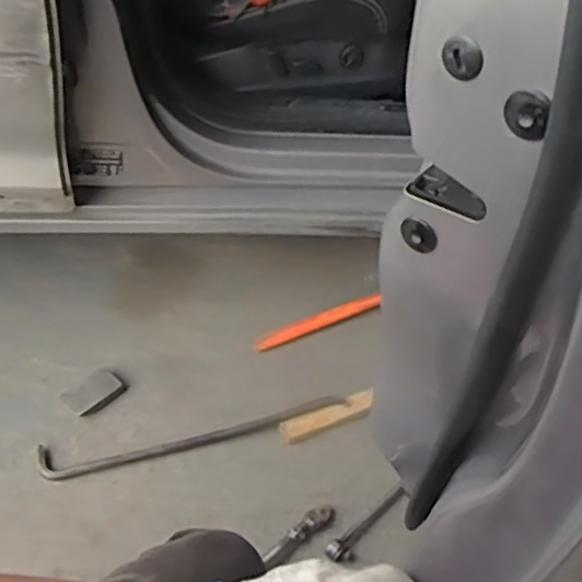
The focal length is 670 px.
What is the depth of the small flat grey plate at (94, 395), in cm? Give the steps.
Opposite edges: (70, 409), (120, 375)
Actual span ≈ 10.2 cm
Apparent span = sqrt((120 - 70)^2 + (409 - 375)^2) = 60 px
Depth = focal length * actual span / apparent span = 670 * 10.2 / 60 = 113.9 cm
